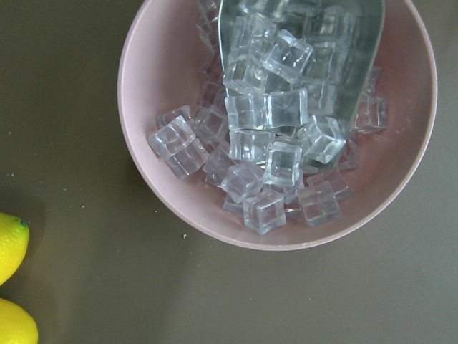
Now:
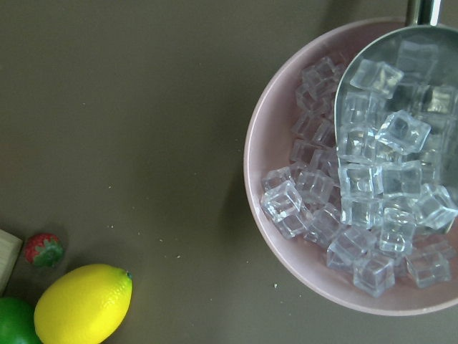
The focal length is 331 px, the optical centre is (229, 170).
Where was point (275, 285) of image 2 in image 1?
[184, 236]
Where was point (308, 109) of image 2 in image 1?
[209, 43]
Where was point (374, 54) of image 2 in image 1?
out of view
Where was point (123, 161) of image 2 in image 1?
[24, 104]
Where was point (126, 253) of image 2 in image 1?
[28, 203]
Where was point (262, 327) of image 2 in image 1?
[171, 278]
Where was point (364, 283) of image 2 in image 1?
[253, 222]
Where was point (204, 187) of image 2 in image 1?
[111, 133]
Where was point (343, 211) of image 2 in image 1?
[233, 147]
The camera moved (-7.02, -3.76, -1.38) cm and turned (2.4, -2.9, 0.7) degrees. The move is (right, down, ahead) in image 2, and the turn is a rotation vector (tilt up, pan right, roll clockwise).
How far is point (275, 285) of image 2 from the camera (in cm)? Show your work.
Same point in image 1: (184, 236)
Lens distortion: small
Without the rotation = (184, 236) rotated by (-2.4, 2.9, -0.7) degrees = (202, 251)
Parallax in x = 202 - 275 = -73 px
Pixels from centre = 202 - 229 = -27 px
Depth = (focal length * move right - pixels from centre * move ahead) / parallax = (331 * (-7.02) - (-27) * (-1.38)) / (-73) = (-2323.62 - 37.26) / (-73) = -2360.88 / (-73) = 32.3 cm
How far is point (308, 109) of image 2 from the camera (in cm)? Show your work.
Same point in image 1: (209, 43)
Lens distortion: small
Without the rotation = (209, 43) rotated by (-2.4, 2.9, -0.7) degrees = (225, 59)
Parallax in x = 225 - 308 = -83 px
Pixels from centre = 225 - 229 = -4 px
Depth = (focal length * move right - pixels from centre * move ahead) / parallax = (331 * (-7.02) - (-4) * (-1.38)) / (-83) = (-2323.62 - 5.52) / (-83) = -2329.14 / (-83) = 28.1 cm
